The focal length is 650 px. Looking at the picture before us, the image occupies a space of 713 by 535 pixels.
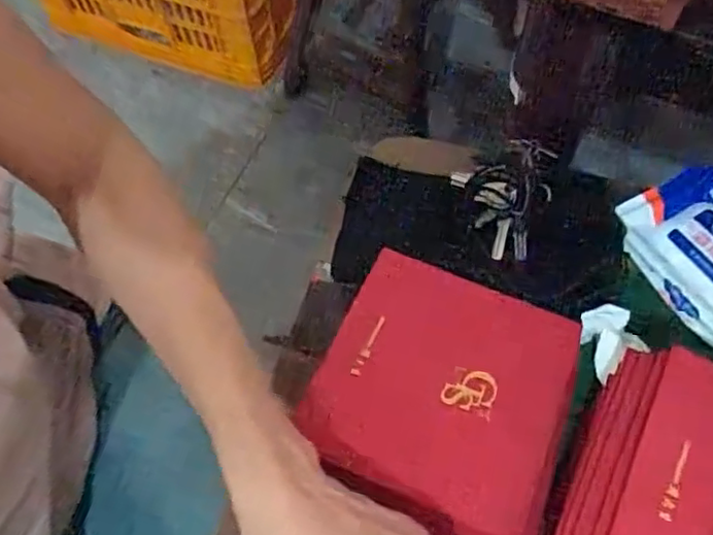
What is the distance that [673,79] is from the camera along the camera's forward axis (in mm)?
392

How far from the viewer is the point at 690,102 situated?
1.315ft

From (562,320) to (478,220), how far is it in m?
0.102

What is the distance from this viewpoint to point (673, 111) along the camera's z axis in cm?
41.4

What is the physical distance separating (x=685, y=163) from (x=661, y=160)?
0.016 meters

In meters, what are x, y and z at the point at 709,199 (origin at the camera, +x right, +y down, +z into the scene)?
(0.257, -0.049, 0.451)

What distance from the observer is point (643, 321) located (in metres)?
0.455

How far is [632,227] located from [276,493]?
1.044 ft

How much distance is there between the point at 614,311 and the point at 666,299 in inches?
2.52

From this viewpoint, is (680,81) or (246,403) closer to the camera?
(246,403)

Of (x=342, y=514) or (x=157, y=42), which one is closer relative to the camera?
(x=342, y=514)

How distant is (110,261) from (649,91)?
34.8cm

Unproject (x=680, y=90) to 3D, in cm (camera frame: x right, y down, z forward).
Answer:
(20.8, -11.4, 39.6)

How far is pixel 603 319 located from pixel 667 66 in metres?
0.165

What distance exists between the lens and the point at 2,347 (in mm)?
335

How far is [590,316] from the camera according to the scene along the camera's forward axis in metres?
0.411

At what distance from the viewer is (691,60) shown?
1.226 ft

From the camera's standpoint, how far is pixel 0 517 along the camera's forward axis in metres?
0.387

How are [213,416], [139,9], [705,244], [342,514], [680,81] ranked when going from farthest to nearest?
[139,9], [705,244], [680,81], [213,416], [342,514]

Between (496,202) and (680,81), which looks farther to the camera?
(496,202)

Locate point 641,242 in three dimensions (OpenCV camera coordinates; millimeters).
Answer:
(209, -18, 460)

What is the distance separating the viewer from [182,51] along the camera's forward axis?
3.901 ft

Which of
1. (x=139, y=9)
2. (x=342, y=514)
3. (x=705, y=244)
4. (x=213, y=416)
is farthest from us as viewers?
(x=139, y=9)
